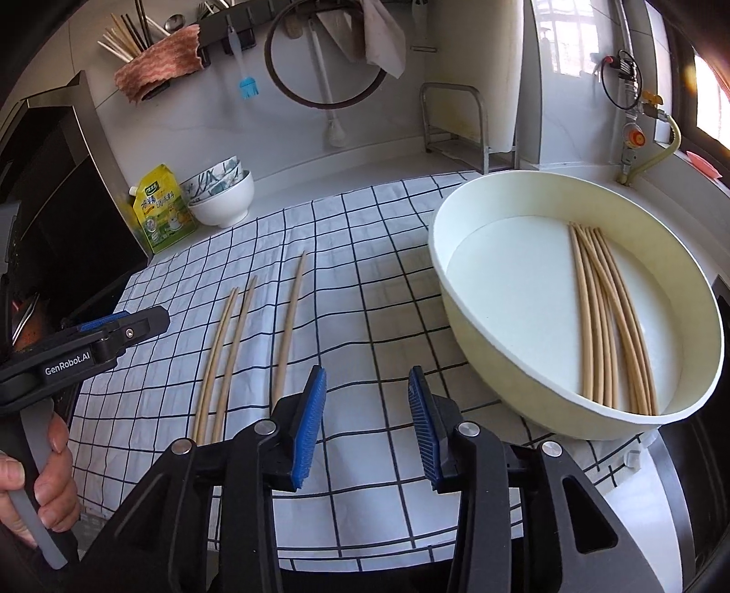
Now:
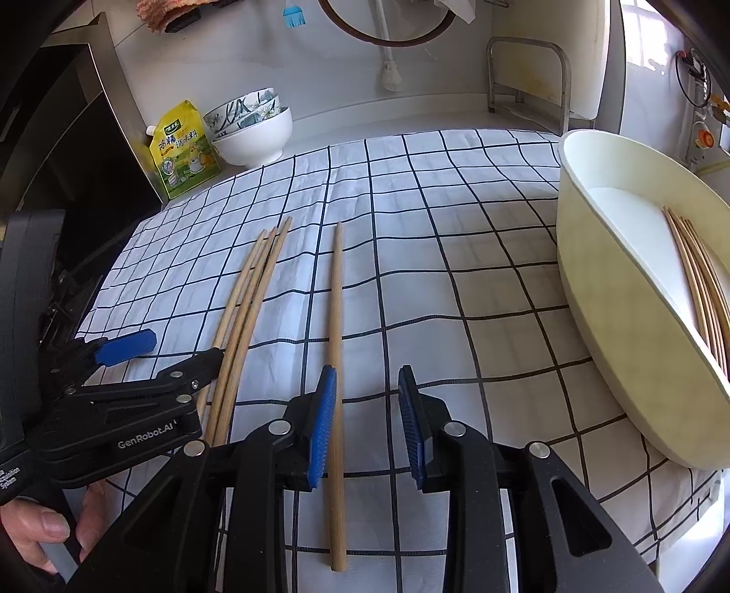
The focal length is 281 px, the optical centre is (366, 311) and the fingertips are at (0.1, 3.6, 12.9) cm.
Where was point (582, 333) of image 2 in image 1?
[459, 344]
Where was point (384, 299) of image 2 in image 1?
[319, 335]
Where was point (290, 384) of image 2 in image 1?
[262, 397]
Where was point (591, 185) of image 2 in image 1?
[490, 222]
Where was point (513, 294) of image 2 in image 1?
[411, 324]
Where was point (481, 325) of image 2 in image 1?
[384, 346]
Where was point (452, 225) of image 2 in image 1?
[372, 273]
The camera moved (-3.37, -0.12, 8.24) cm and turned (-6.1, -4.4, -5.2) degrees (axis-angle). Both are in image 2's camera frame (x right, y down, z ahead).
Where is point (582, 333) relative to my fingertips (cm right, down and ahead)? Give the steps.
In image 1: (459, 344)
Lens distortion: too large to triangulate
Estimated depth ≈ 12.1 cm
Right of the camera ≈ 11.9 cm
Down from the camera ≈ 1.2 cm
Offset = (right, down, depth) − fingertips = (11.9, 1.2, 12.1) − (0.1, 3.6, 12.9) = (11.8, -2.4, -0.8) cm
Is that point where the fingertips would close? no
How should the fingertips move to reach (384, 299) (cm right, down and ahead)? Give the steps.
In image 1: (319, 335)
Lens distortion: small
With the camera's turn undone = (319, 335) rotated by (6.1, 4.4, 5.2) degrees = (340, 302)
Parallax in x = 340 − 384 = -44 px
Pixels from centre = 340 − 366 = -26 px
Depth = (focal length × move right − pixels from centre × move ahead) ÷ parallax = (281 × (-3.37) − (-26) × 8.24) ÷ (-44) = (-946.97 − (-214.24)) ÷ (-44) = -732.73 ÷ (-44) = 16.7 cm
Right of the camera = (x − centre x) × depth ÷ focal length = (384 − 366) × 16.7 ÷ 281 = 1.1 cm
Down from the camera = (y − centre y) × depth ÷ focal length = (299 − 311) × 16.7 ÷ 281 = -0.7 cm
Offset = (right, down, depth) − fingertips = (1.1, -0.7, 16.7) − (0.1, 3.6, 12.9) = (1.0, -4.3, 3.8) cm
Is that point where the fingertips would close? no
